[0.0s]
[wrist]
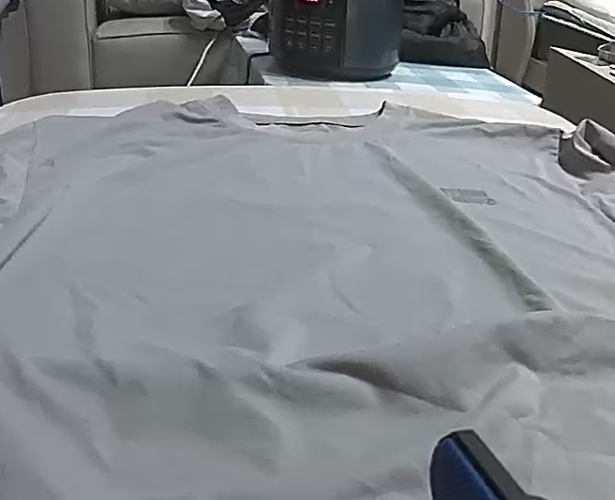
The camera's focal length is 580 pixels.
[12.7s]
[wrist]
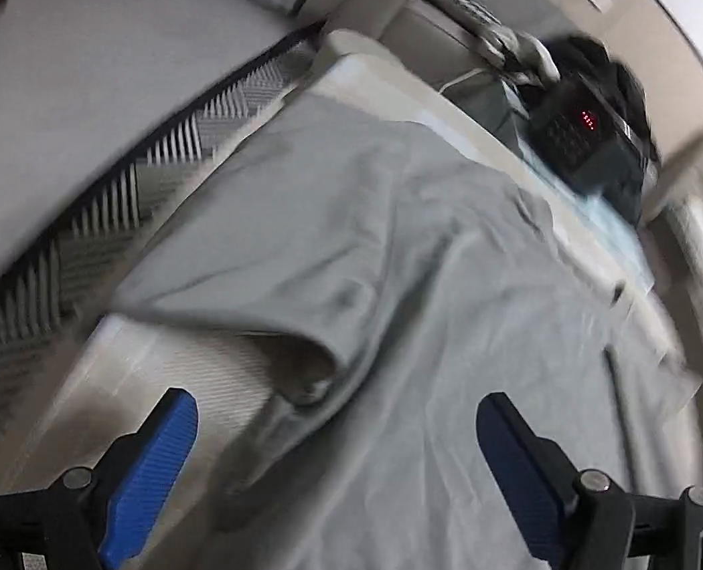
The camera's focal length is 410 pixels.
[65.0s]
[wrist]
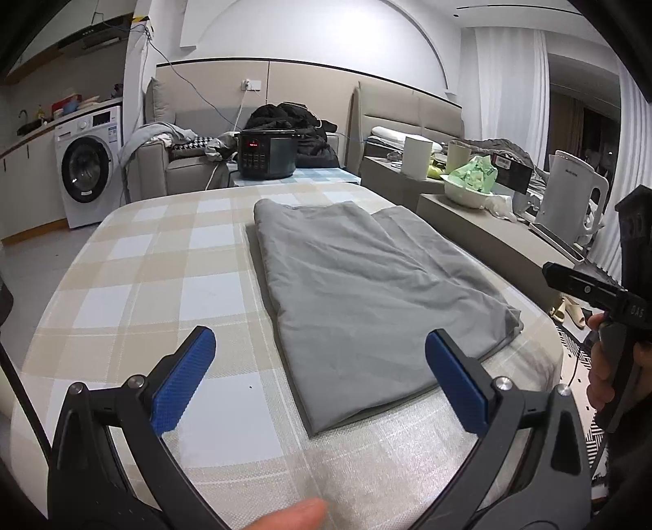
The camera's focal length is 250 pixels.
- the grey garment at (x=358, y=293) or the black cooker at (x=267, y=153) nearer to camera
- The grey garment
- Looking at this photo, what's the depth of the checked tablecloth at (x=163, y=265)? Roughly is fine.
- ~332 mm
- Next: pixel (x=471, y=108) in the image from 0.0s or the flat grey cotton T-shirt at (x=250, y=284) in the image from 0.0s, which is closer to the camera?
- The flat grey cotton T-shirt at (x=250, y=284) in the image from 0.0s
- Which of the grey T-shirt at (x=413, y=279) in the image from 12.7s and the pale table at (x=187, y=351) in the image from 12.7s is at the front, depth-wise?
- The pale table
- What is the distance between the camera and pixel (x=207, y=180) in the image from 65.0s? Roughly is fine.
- ~1567 mm
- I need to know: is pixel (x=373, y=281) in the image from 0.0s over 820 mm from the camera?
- No
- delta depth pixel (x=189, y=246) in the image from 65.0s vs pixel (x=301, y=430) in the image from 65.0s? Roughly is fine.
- ~219 mm
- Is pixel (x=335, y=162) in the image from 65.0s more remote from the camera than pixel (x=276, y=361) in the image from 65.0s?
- Yes
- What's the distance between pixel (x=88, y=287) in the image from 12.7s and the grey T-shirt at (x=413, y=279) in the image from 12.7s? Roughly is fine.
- ~618 mm
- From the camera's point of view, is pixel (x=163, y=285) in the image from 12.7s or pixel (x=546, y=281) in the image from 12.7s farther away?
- Pixel (x=546, y=281) in the image from 12.7s
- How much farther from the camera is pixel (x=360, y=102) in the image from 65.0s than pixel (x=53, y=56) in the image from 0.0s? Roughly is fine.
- 885 mm
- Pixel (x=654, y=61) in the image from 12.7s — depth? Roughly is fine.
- ~1733 mm
